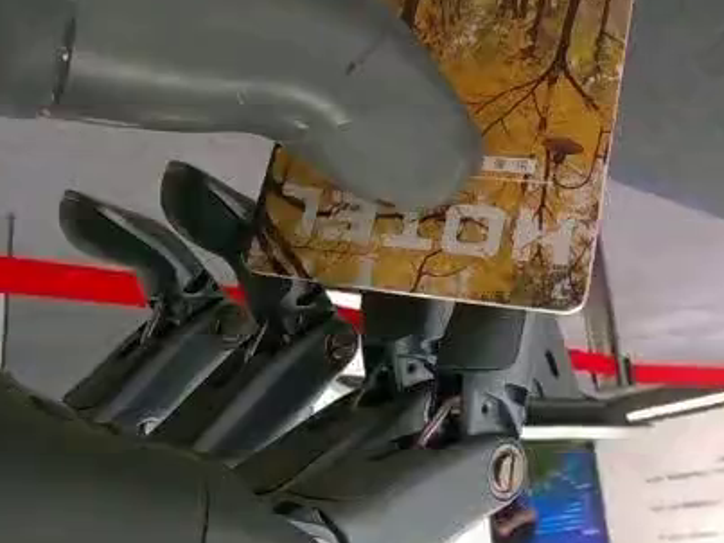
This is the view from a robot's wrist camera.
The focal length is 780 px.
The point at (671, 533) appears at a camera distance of 7.3 m.
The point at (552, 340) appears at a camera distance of 1.3 m.
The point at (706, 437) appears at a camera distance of 7.1 m.
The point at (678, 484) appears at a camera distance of 7.3 m.
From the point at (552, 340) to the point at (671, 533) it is 7.1 m.
